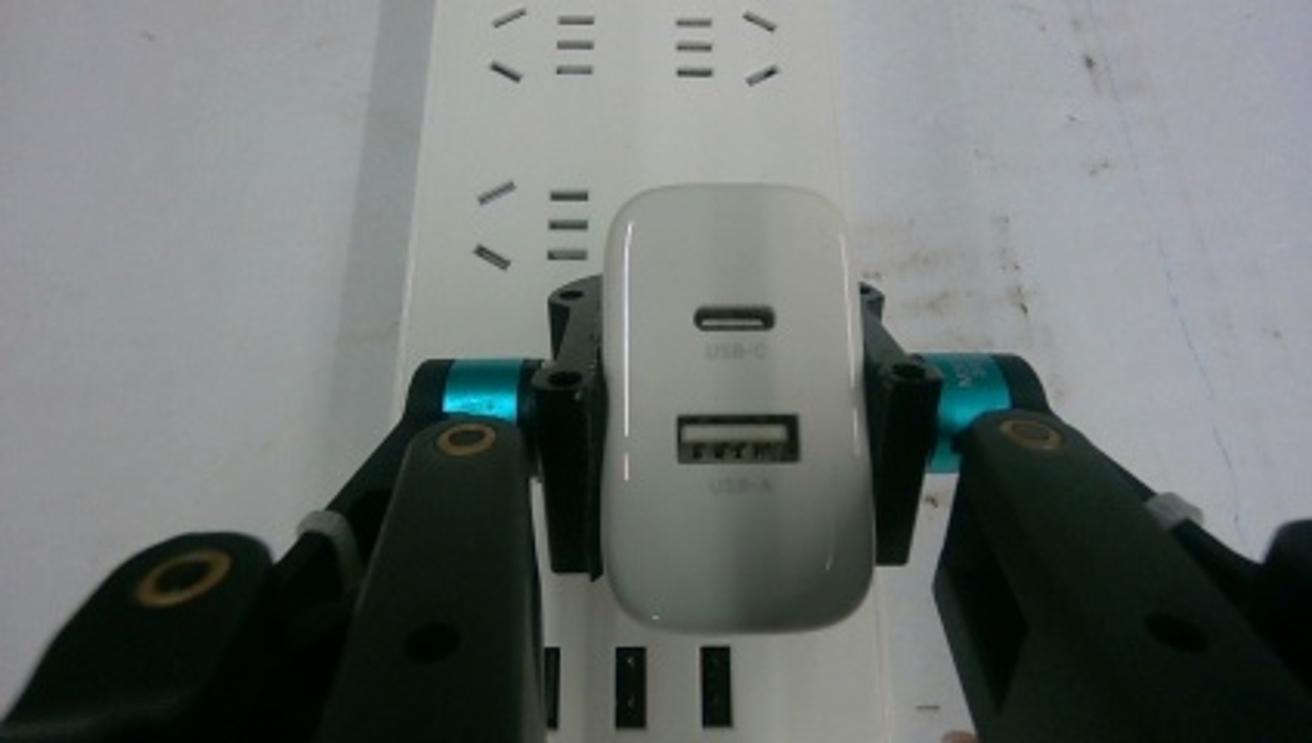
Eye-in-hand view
Estimate the camera's range to the white USB charger. Round it. Say it as you would aloud. Nine centimetres.
Quick one: is the white USB charger under 6 centimetres wide? Answer yes or no. Yes.
The power strip at (632, 128) to the white USB charger at (734, 407), how far? Round it. Say it as you would aloud. Seven centimetres.
